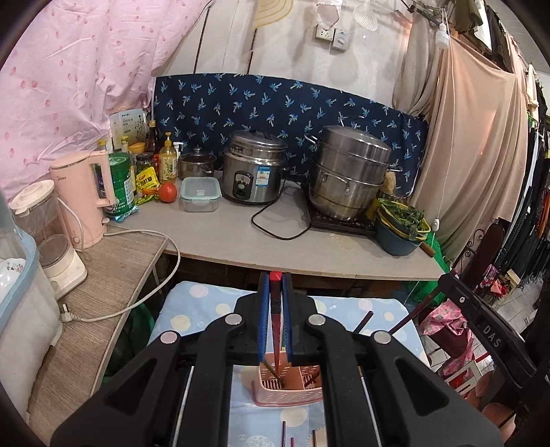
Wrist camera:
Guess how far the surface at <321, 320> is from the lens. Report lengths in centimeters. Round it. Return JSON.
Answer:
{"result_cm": 8}
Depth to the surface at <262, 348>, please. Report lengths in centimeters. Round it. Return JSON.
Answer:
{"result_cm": 7}
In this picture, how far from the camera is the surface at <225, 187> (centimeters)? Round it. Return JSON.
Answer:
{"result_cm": 81}
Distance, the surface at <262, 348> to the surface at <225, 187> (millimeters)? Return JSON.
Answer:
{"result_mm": 785}
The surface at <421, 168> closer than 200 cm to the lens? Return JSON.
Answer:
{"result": true}
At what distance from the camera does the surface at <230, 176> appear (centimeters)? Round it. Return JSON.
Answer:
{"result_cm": 77}
